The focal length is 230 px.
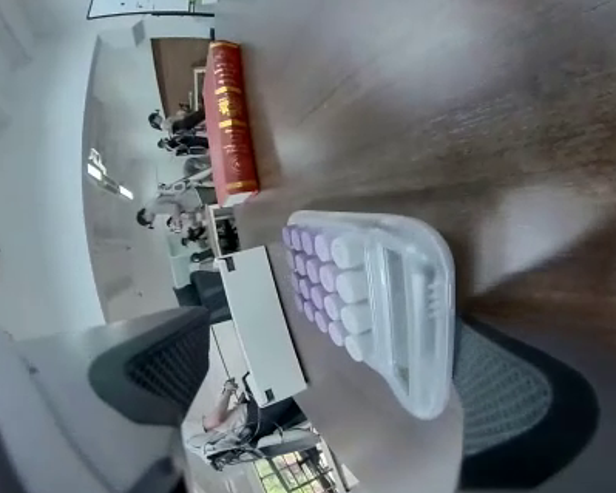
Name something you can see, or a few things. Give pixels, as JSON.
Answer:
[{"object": "calculator", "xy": [365, 302]}]

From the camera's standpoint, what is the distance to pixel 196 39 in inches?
103.54

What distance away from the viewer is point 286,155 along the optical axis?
0.225m

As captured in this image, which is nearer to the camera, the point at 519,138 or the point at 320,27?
the point at 519,138

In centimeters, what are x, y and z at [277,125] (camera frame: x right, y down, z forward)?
(-3.5, -12.8, 22.8)

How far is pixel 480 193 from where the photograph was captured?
2.95 inches

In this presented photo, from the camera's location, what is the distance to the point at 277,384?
35.8cm

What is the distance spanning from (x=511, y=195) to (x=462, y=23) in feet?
0.230

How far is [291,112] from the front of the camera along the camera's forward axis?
19.4 cm

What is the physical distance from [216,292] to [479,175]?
182.0 centimetres

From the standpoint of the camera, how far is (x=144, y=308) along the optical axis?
541.2 cm

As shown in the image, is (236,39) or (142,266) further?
(142,266)

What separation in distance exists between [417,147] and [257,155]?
0.266m

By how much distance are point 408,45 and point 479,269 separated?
10.7 cm

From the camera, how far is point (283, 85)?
19.4cm

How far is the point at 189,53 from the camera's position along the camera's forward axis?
9.476 ft

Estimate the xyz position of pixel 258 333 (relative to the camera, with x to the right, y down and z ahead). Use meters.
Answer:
(-0.076, 0.133, 0.354)

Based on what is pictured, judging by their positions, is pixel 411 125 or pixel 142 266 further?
pixel 142 266
